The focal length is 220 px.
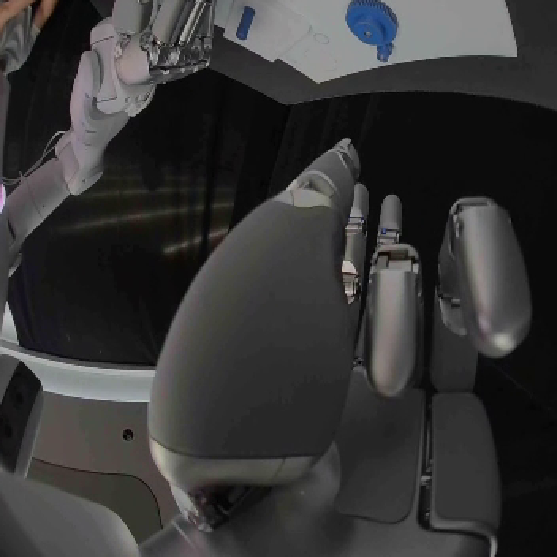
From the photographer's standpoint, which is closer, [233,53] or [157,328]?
[233,53]

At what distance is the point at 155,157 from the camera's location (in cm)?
85.2

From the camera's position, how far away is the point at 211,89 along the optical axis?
0.82m

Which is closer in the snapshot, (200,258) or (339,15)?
(339,15)

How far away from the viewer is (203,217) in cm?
109.9

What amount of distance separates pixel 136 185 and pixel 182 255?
0.39 meters

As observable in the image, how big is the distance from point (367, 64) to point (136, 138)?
98.9 cm

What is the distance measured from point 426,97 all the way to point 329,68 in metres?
0.18

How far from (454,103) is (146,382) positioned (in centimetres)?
170.8

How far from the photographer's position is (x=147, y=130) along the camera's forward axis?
0.78 metres

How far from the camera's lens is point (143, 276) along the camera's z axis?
3.476 feet

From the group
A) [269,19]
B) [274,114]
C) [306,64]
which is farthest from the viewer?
[274,114]

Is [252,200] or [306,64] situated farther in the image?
[252,200]

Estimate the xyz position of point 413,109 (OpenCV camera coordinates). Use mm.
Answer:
(227, -228, 264)

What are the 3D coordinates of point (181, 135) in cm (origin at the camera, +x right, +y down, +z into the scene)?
(-47.7, -51.9, 86.0)

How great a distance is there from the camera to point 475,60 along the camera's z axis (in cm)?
11.3

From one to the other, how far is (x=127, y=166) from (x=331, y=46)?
0.98 m

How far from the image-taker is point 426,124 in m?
0.25

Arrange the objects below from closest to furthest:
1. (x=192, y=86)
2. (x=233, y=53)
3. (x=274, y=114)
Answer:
(x=233, y=53) → (x=192, y=86) → (x=274, y=114)

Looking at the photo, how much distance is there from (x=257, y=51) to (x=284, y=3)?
148 millimetres

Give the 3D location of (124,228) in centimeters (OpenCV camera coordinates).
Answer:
(-78.0, -17.2, 91.5)

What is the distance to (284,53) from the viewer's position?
0.29 metres

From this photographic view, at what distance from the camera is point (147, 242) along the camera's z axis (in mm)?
1003
